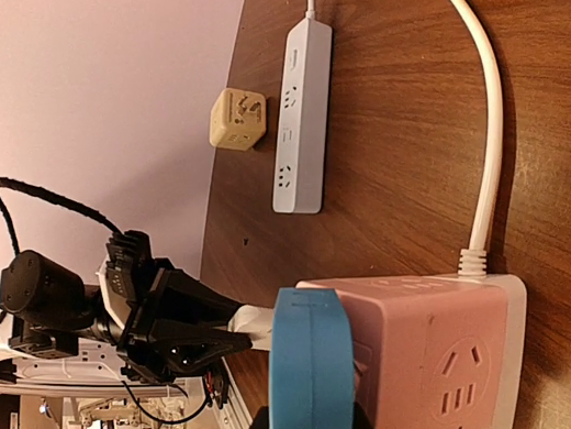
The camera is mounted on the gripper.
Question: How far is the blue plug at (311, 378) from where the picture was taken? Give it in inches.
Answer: approx. 2.9 in

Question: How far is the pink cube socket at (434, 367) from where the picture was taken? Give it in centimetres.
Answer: approx. 10.4 cm

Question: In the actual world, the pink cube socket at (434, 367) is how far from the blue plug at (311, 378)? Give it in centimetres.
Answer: approx. 5.4 cm

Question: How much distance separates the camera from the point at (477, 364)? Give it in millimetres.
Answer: approx. 114 mm

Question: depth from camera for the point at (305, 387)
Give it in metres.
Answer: approx. 0.072 m

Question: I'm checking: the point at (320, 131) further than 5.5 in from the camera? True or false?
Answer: true

